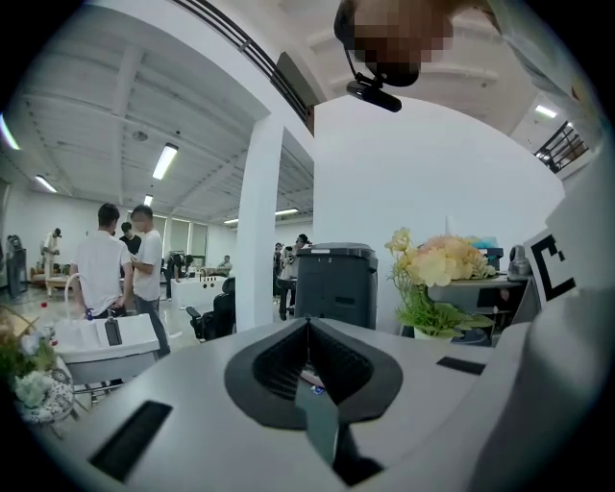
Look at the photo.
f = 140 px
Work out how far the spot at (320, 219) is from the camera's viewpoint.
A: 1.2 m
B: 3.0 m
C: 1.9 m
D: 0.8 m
C: 1.9 m

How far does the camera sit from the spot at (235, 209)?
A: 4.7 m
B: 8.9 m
A: 4.7 m

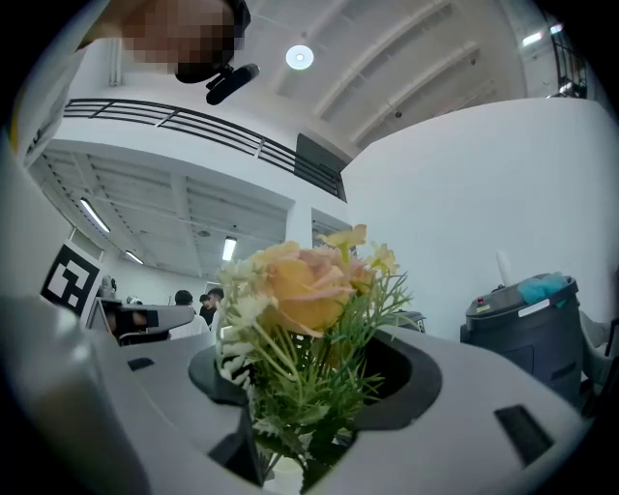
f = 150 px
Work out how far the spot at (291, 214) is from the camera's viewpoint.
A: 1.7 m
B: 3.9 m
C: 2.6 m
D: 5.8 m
A: 1.7 m

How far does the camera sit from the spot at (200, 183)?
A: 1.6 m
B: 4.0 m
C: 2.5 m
A: 1.6 m

